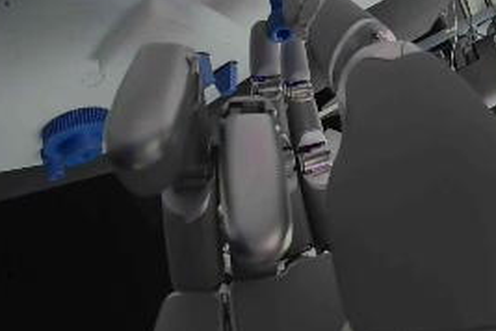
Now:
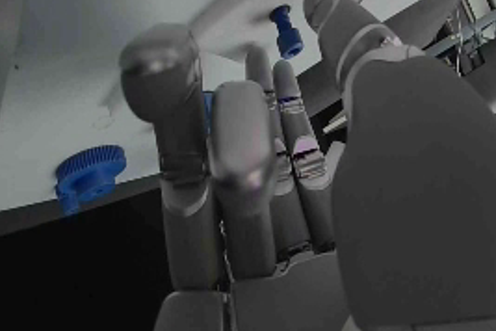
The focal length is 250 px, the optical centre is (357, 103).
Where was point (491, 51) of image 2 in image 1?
[485, 47]
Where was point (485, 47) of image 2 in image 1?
[480, 43]
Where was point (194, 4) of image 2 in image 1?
out of view
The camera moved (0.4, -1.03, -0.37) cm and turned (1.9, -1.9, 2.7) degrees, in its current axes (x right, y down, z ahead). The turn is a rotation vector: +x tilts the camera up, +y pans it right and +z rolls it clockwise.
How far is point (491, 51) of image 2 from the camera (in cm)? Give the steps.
Same point in image 1: (485, 47)
Lens distortion: too large to triangulate
Estimated depth ≈ 140.9 cm
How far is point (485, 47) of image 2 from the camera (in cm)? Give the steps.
Same point in image 1: (480, 43)
Lens distortion: too large to triangulate
Estimated depth ≈ 142.0 cm
